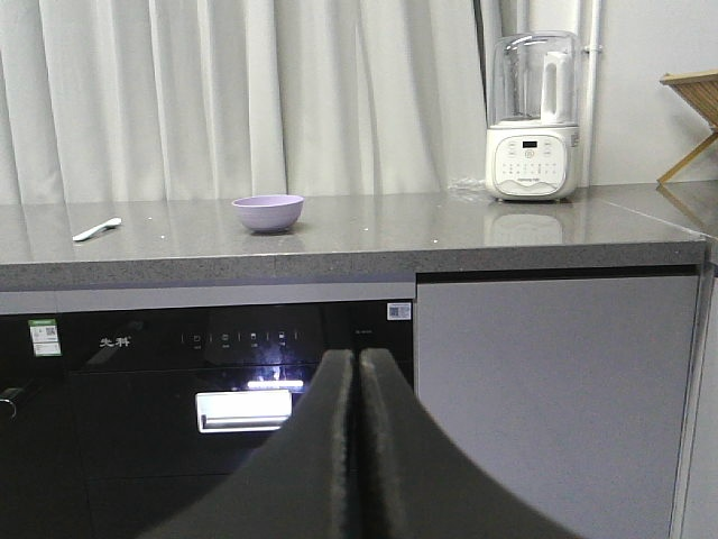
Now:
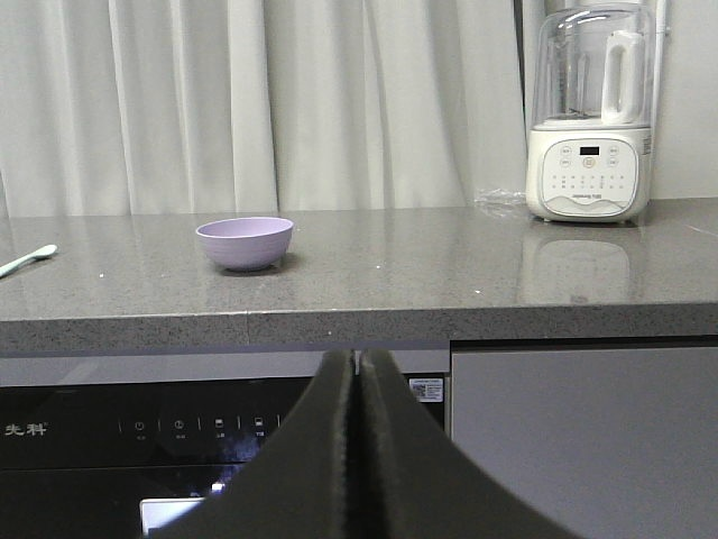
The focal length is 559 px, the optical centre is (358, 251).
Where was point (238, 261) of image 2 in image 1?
[264, 224]
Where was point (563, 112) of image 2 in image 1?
[514, 115]
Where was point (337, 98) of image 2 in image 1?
[335, 104]
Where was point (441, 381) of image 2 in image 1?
[410, 304]
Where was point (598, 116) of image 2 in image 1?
[539, 117]
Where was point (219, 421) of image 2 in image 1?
[253, 335]
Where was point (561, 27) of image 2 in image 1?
[509, 49]
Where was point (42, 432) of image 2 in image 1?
[126, 344]
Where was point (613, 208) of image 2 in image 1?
[548, 188]
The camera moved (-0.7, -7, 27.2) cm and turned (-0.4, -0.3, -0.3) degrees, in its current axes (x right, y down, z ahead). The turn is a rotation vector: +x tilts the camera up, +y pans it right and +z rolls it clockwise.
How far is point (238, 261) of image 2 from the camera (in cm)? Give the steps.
In image 1: (264, 224)
Lens distortion: small
Without the rotation = (264, 224) rotated by (0.4, 0.3, 0.3) degrees = (267, 220)
Disparity in y = 220 - 261 = -41 px
Pixels from centre = 220 - 251 = -31 px
Depth = (focal length * move down - pixels from centre * move ahead) / disparity = (559 * (-7) - (-31) * 27.2) / (-41) = (-3913 - (-843.2)) / (-41) = -3069.8 / (-41) = 74.9 cm
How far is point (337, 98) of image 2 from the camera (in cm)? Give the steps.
In image 1: (335, 104)
Lens distortion: small
Without the rotation = (335, 104) rotated by (0.4, 0.3, 0.3) degrees = (339, 100)
Disparity in x = 339 - 337 = 2 px, too small to triangulate
Estimated depth ≈ 118.0 cm
